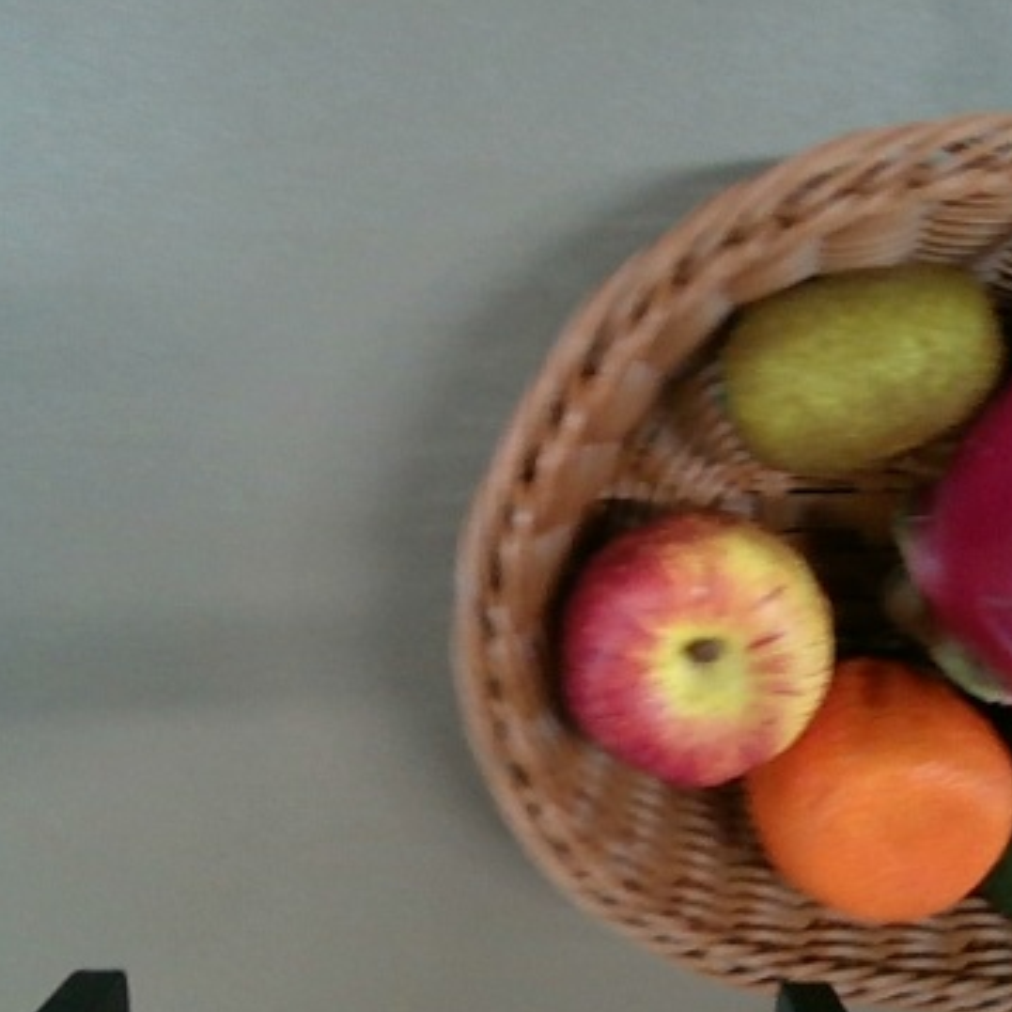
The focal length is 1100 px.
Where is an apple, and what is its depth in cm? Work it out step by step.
Position in the image: (697, 618)
Opposite edges: (628, 763), (762, 528)
Apparent size = sqrt((762 - 628)**2 + (763 - 528)**2) = 271 px
Actual size ~ 6.9 cm
Distance from the camera = focal length * actual size / apparent size = 1100 * 6.9 / 271 = 28.0 cm
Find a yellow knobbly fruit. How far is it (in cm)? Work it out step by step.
Position in the image: (855, 365)
Opposite edges: (728, 401), (1002, 332)
Apparent size = sqrt((1002 - 728)**2 + (401 - 332)**2) = 283 px
Actual size ~ 6.4 cm
Distance from the camera = focal length * actual size / apparent size = 1100 * 6.4 / 283 = 24.9 cm
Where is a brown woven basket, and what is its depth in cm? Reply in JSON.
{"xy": [1010, 195], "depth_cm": 24.6}
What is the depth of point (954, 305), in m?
0.250
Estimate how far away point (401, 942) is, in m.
0.392
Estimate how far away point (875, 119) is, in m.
0.294
